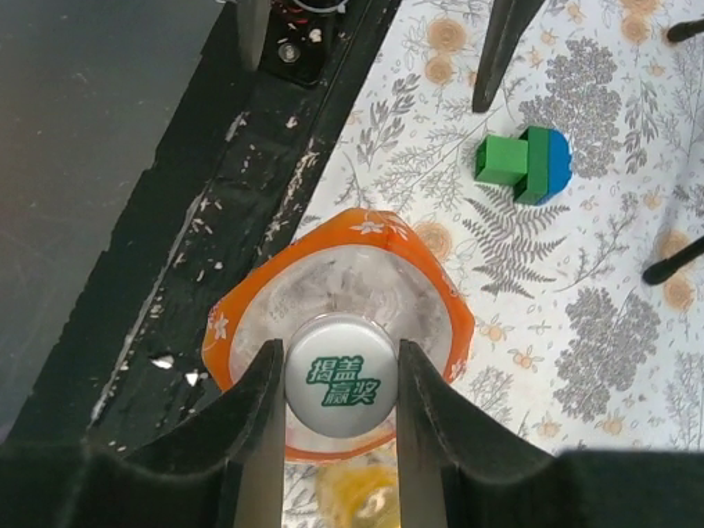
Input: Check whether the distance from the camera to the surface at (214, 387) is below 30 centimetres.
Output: Nope.
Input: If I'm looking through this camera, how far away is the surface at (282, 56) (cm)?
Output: It's 51.8 centimetres away.
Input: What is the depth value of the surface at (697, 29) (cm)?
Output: The depth is 54.1 centimetres.
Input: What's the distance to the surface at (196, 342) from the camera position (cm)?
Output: I'd estimate 45.4 centimetres.
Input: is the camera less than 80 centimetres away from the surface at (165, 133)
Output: Yep.
